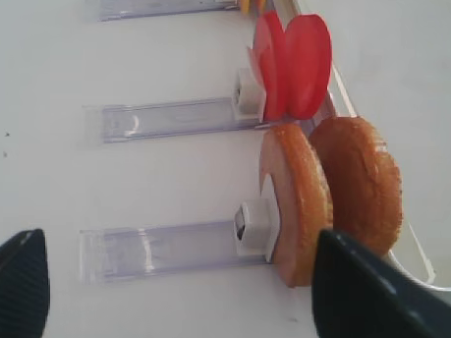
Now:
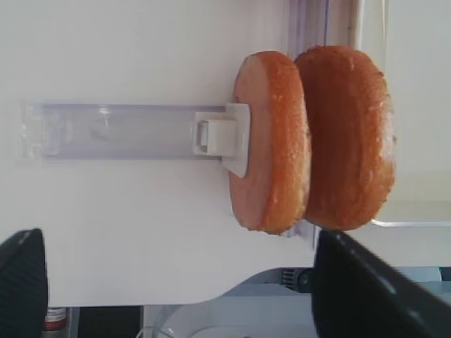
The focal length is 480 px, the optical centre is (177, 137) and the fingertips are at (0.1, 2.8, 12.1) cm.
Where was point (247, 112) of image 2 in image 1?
[270, 182]
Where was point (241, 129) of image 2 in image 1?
[270, 201]
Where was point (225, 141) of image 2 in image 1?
[259, 214]
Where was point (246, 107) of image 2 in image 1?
[269, 178]
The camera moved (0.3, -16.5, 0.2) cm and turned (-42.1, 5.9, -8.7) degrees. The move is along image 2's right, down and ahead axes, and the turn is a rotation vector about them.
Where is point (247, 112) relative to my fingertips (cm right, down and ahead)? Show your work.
Same point in image 1: (270, 182)
Lens distortion: small
Without the rotation = (270, 182) rotated by (42.1, -5.9, 8.7) degrees = (255, -203)
Shift in y = -203 − 112 = -315 px
Pixels from centre = -203 − 137 = -340 px
Depth = (focal length × move down − pixels from centre × move ahead) ÷ shift = (480 × (-16.5) − (-340) × 0.2) ÷ (-315) = (-7920 − (-68)) ÷ (-315) = -7852 ÷ (-315) = 24.9 cm
Right of the camera = (x − centre x) × depth ÷ focal length = (247 − 177) × 24.9 ÷ 480 = 3.6 cm
Down from the camera = (y − centre y) × depth ÷ focal length = (112 − 137) × 24.9 ÷ 480 = -1.3 cm
From the fingertips = (right, down, depth) − fingertips = (3.6, -1.3, 24.9) − (0.1, 2.8, 12.1) = (3.5, -4.1, 12.8) cm
If I closed now, would that point be between the fingertips? no
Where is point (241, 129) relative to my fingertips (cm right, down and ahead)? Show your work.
Same point in image 1: (270, 201)
Lens distortion: small
Without the rotation = (270, 201) rotated by (42.1, -5.9, 8.7) degrees = (249, -176)
Shift in y = -176 − 129 = -305 px
Pixels from centre = -176 − 137 = -313 px
Depth = (focal length × move down − pixels from centre × move ahead) ÷ shift = (480 × (-16.5) − (-313) × 0.2) ÷ (-305) = (-7920 − (-62.6)) ÷ (-305) = -7857.4 ÷ (-305) = 25.8 cm
Right of the camera = (x − centre x) × depth ÷ focal length = (241 − 177) × 25.8 ÷ 480 = 3.4 cm
Down from the camera = (y − centre y) × depth ÷ focal length = (129 − 137) × 25.8 ÷ 480 = -0.4 cm
From the fingertips = (right, down, depth) − fingertips = (3.4, -0.4, 25.8) − (0.1, 2.8, 12.1) = (3.3, -3.2, 13.7) cm
If I closed now, would that point be between the fingertips? no
